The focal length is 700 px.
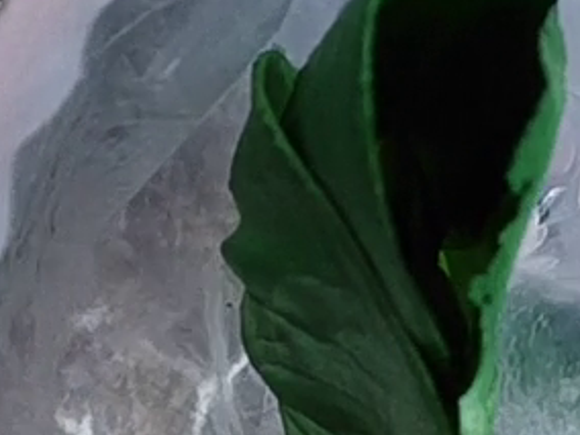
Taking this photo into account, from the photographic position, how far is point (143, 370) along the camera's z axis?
27.5 cm

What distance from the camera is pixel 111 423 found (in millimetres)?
258

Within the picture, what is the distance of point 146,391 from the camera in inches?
10.76

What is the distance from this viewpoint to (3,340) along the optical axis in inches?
9.15
